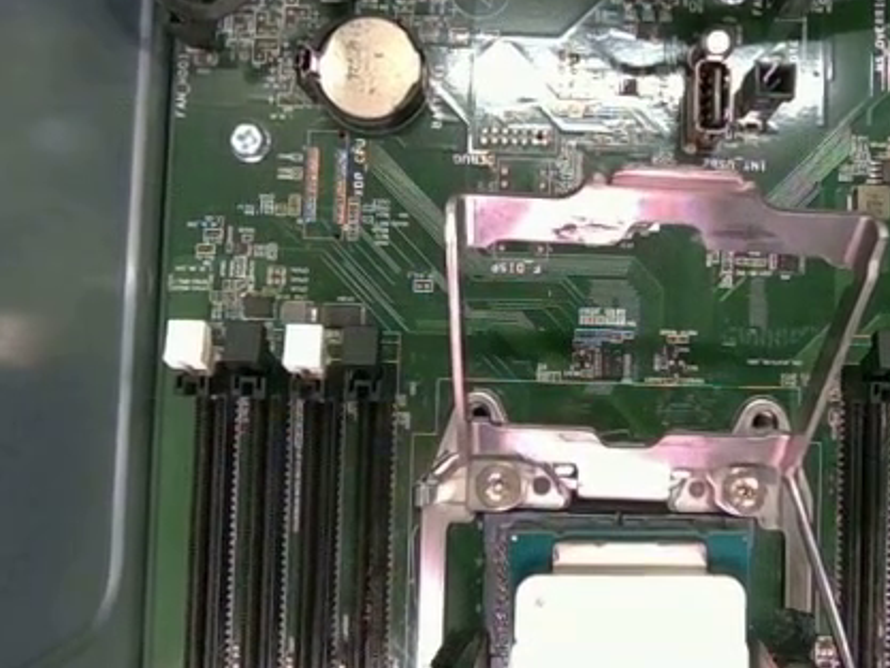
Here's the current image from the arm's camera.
Input: Calculate the distance from the metal-framed socket at (472, 481) to the green circuit board at (598, 280). Answer in centimeters.
Output: 4.6 centimetres
Input: Quick one: is the round coin battery under 5.6 centimetres wide?
Output: yep
Input: Give me the depth of the metal-framed socket. Answer in centimeters.
Output: 15.8 centimetres
Input: Depth of the round coin battery from the viewer? Answer in centimeters.
Output: 16.2 centimetres
